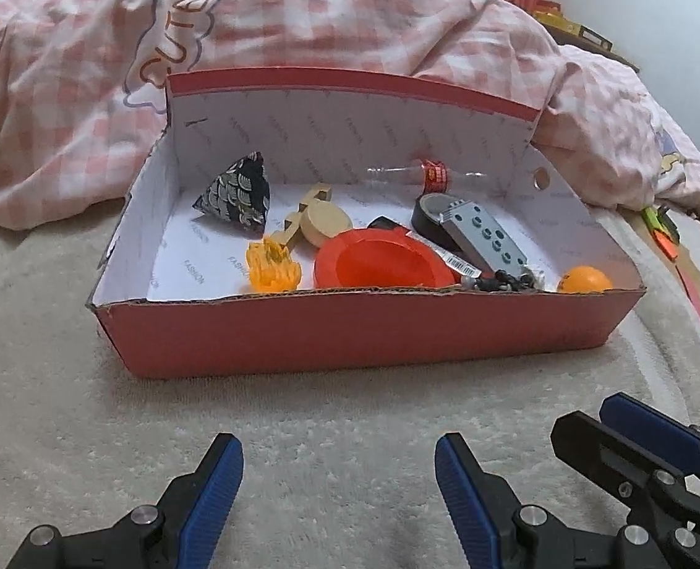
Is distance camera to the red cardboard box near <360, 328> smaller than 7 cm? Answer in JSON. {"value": false}
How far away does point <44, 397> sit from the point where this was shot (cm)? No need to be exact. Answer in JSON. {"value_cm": 13}
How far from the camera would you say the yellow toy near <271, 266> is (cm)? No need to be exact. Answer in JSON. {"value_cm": 18}
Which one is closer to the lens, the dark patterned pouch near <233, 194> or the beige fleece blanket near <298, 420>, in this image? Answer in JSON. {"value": "beige fleece blanket"}
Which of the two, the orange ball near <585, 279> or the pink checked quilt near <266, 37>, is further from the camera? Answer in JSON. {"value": "pink checked quilt"}
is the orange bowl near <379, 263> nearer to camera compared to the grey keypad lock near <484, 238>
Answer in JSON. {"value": true}
